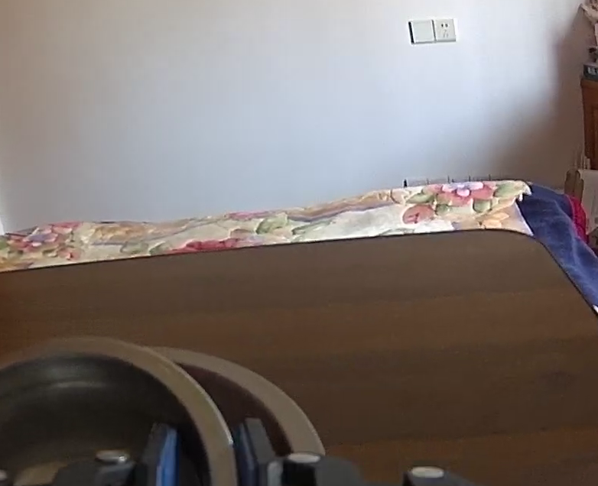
Estimate the camera's range to point x=189, y=50. [meters] Reply in plain English.

2.08 metres or so.

How much farther into the scene does point x=495, y=461 lie than point x=162, y=391? [meters] Reply in plain English.

My estimate is 0.06 metres.

What's the camera's distance to point x=188, y=63? [meters] Reply in plain English.

That's 2.10 metres.

